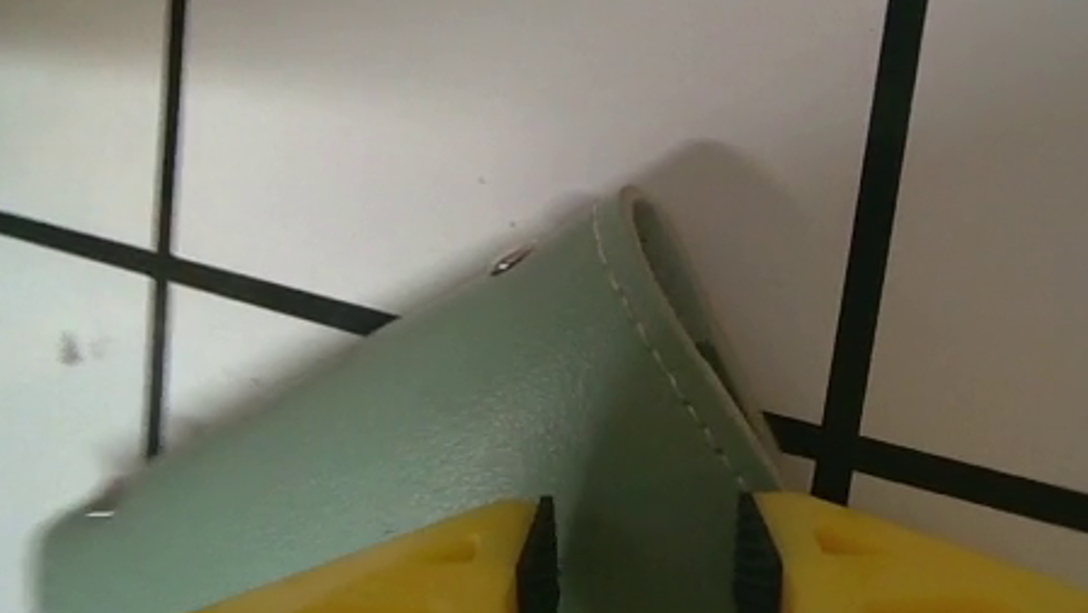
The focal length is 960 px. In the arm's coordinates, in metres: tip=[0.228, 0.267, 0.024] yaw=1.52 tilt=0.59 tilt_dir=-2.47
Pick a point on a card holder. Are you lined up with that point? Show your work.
Card holder: pixel (434, 439)
Spot straight below the gripper: (657, 538)
Error right in the picture ≈ -0.025 m
Error up in the picture ≈ 0.008 m
Picture right, in the arm's axes = (cos(yaw), sin(yaw)) = (cos(1.52), sin(1.52)) = (0.051, 0.999)
Picture up, in the arm's axes = (-sin(yaw), cos(yaw)) = (-0.999, 0.051)
Move = error right × picture right + error up × picture up = -0.025 × (0.051, 0.999) + 0.008 × (-0.999, 0.051) = (-0.009, -0.025) m
New position = tip + move = (0.228, 0.267) + (-0.009, -0.025) = (0.219, 0.242) m
Distance to move = √((-0.009)² + (-0.025)²) = 0.027 m
Lined up (within 0.02 m)? 0.027 ≥ 0.02, so no
